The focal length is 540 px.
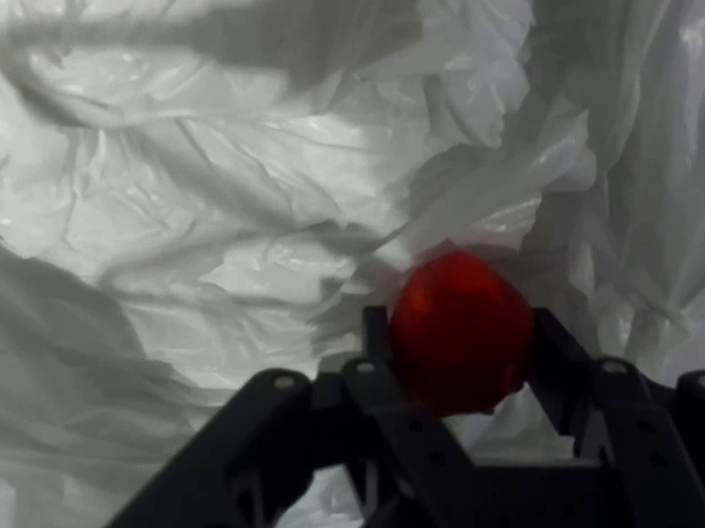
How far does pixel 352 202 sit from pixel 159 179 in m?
0.06

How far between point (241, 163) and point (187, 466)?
8.2 centimetres

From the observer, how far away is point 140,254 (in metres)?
0.17

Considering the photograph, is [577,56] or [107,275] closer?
[577,56]

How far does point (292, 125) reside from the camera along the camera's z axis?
0.470 feet

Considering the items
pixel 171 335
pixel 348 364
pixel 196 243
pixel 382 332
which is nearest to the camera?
pixel 348 364

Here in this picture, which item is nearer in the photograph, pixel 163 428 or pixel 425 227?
pixel 425 227

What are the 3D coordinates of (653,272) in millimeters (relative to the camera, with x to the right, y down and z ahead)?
(85, 2, 151)

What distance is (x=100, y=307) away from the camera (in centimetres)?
18.6

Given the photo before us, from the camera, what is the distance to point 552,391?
0.14 m

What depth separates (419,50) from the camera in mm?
131

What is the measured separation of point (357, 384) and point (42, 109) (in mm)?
112

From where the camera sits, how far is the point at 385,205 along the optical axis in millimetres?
156

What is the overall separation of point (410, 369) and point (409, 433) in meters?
0.06

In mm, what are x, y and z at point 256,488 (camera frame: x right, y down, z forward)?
(-17, 41, 98)

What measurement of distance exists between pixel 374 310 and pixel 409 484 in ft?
0.26

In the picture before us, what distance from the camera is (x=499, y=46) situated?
13.1 centimetres

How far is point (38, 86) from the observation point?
144 mm

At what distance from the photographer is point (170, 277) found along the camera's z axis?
177mm

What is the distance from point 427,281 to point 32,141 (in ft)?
0.39

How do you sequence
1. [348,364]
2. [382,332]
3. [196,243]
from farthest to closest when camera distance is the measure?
1. [196,243]
2. [382,332]
3. [348,364]

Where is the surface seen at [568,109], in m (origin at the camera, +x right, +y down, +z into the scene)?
(0.056, -0.040, 0.139)

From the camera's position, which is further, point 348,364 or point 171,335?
point 171,335
